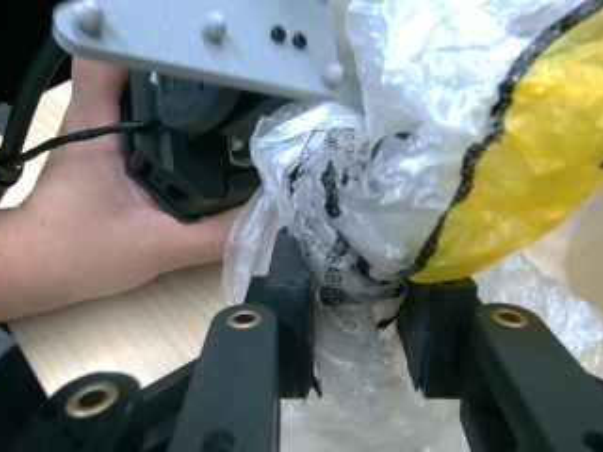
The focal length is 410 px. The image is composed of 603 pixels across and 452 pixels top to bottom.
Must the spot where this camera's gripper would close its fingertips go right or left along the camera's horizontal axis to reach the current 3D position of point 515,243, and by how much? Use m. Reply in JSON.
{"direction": "right", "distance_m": 0.023}

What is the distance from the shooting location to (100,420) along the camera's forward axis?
5.4 cm

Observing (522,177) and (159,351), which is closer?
(522,177)

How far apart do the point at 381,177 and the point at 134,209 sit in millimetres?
130

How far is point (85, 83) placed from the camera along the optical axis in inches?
5.99

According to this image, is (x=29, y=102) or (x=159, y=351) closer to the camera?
(x=29, y=102)

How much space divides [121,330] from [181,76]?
0.152 meters

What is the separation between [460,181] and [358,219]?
0.019 metres

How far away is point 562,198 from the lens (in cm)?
6.0

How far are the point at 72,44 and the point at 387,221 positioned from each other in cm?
6.9

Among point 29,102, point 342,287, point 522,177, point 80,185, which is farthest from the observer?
point 80,185

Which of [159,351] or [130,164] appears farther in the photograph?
[159,351]

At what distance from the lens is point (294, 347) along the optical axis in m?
0.076

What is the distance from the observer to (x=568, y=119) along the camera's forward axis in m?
0.052

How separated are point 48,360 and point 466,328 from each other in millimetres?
202

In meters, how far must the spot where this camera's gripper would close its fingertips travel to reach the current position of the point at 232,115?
0.053

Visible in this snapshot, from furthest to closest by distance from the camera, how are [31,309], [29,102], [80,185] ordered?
[31,309] > [80,185] > [29,102]

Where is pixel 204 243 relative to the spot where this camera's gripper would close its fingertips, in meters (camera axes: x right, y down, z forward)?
(-0.053, 0.001, 0.060)

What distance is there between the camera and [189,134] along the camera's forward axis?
0.145 m

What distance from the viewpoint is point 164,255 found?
173mm

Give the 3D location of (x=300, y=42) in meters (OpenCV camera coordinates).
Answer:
(0.000, -0.051, 0.114)

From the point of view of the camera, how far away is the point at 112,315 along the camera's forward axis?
0.690 ft

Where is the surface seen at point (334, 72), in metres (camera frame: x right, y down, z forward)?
(0.008, -0.036, 0.094)

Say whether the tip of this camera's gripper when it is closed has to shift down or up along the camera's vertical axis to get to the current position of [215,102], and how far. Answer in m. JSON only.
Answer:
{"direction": "up", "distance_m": 0.040}

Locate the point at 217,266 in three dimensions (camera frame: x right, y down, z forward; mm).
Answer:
(-45, 22, 222)

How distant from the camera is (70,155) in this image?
165mm

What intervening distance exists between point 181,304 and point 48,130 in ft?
0.675
